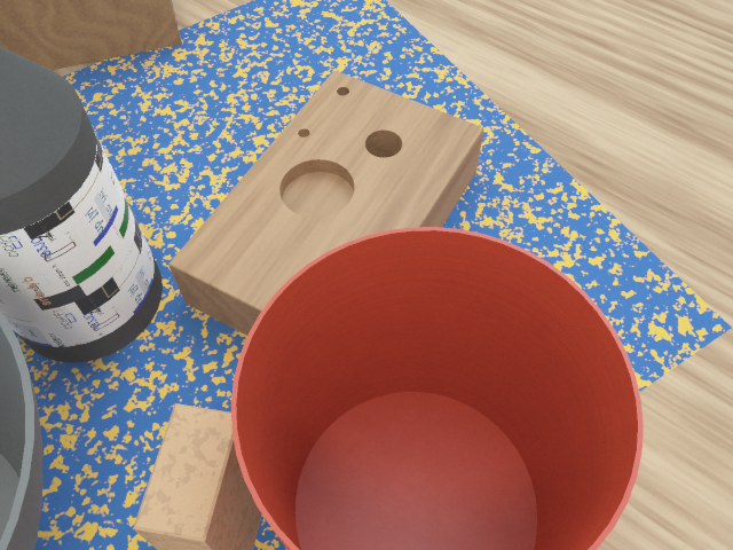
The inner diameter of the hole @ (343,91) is 0.6 centimeters.
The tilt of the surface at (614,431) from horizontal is 88 deg.
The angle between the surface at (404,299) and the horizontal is 87 deg.
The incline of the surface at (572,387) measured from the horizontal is 87 deg.
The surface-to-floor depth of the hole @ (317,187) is 0.8 centimeters.
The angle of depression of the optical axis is 57 deg.
